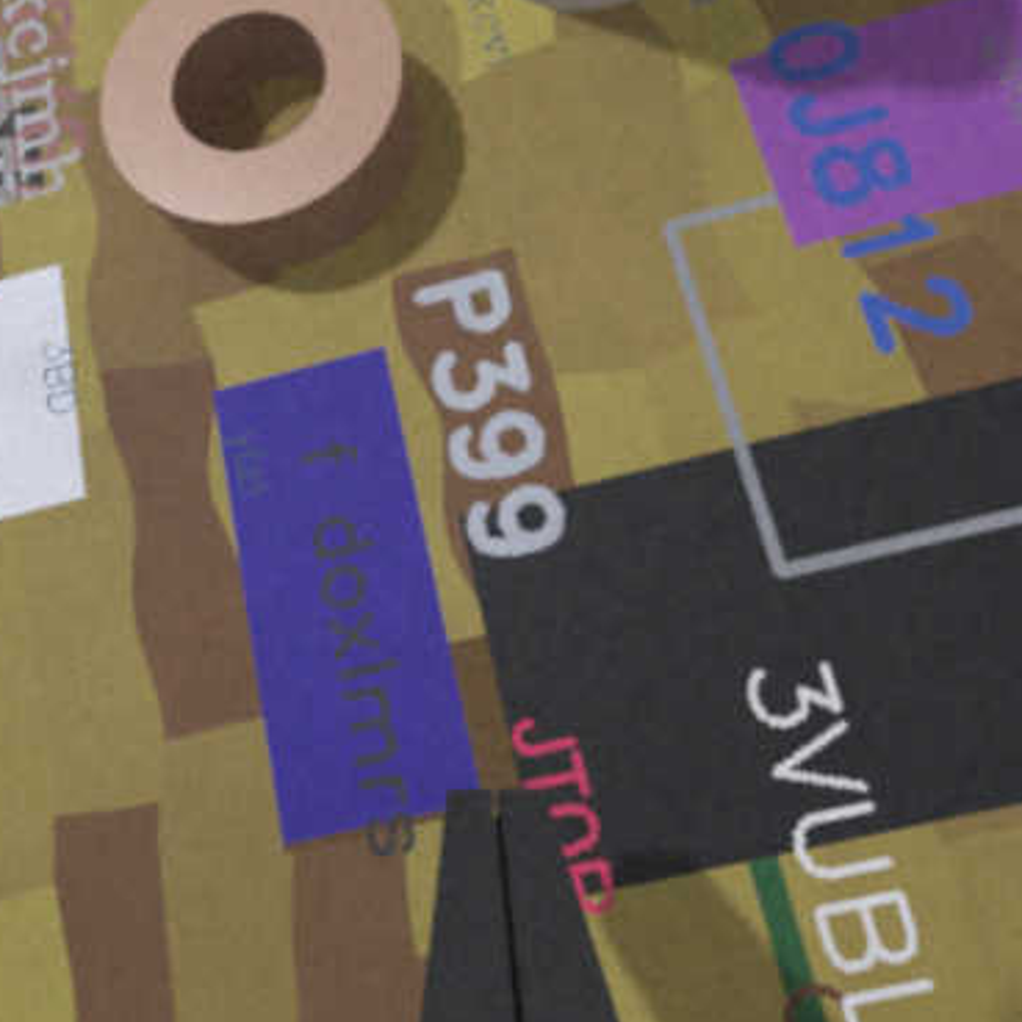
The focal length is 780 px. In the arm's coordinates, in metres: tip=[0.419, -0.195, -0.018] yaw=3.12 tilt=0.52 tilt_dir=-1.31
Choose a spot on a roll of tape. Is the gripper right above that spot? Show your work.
Roll of tape: at (245, 48)
Where the gripper would land: (512, 773)
Gap right in the picture ≈ -0.054 m
Gap up in the picture ≈ 0.147 m
Picture right, in the arm's axes = (cos(yaw), sin(yaw)) = (cos(3.12), sin(3.12)) = (-1.000, 0.022)
Picture up, in the arm's axes = (-sin(yaw), cos(yaw)) = (-0.022, -1.000)
Move = gap right × picture right + gap up × picture up = -0.054 × (-1.000, 0.022) + 0.147 × (-0.022, -1.000) = (0.051, -0.148) m
Goal = tip + move = (0.419, -0.195) + (0.051, -0.148) = (0.470, -0.343) m
Distance to move = √(0.051² + (-0.148)²) = 0.157 m
Lined up (within 0.02 m)? 0.157 ≥ 0.02, so no
